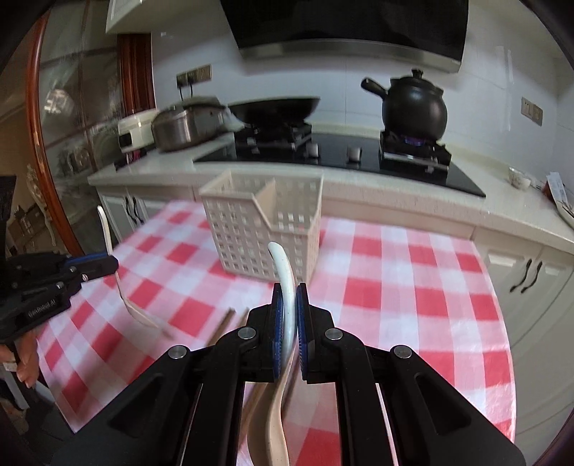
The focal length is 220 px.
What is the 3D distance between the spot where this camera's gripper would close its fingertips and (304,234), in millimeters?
134

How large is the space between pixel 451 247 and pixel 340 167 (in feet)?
0.997

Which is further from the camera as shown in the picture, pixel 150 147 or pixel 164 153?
pixel 150 147

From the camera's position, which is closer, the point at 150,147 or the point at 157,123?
the point at 157,123

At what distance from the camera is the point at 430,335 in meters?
0.231

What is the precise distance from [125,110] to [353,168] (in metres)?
1.435

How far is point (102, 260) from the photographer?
0.476 ft

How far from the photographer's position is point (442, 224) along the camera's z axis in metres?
0.392

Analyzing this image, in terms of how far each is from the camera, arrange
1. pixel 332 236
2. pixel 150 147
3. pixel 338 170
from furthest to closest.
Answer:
1. pixel 150 147
2. pixel 338 170
3. pixel 332 236

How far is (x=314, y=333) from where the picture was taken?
0.272ft

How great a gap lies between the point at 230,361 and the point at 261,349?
0.013 m

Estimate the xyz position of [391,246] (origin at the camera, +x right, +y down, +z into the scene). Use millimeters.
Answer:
(196, 19, 389)

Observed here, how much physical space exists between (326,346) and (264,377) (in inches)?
1.02

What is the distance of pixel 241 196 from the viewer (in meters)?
0.248

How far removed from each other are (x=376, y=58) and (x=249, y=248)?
92.2cm

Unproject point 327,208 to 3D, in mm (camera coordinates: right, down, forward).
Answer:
(83, -61, 469)

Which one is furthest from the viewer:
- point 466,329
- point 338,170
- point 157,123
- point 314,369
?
point 157,123

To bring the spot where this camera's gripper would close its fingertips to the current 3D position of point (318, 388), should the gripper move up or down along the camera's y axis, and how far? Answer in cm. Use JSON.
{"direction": "down", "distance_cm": 12.8}

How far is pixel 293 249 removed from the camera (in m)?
0.274

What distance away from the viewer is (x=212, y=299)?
309mm

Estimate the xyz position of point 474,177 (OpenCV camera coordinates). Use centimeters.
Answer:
(56.6, -18.2, 47.8)

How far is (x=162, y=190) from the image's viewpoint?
621 mm

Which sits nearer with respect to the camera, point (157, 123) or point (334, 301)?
point (334, 301)

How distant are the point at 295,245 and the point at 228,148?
0.539m

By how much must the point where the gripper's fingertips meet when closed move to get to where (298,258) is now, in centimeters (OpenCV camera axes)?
(1.2, -0.9, 15.2)

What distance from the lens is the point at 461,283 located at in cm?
29.5

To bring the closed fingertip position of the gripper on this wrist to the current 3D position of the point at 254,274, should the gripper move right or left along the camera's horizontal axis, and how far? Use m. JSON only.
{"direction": "left", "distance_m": 0.053}
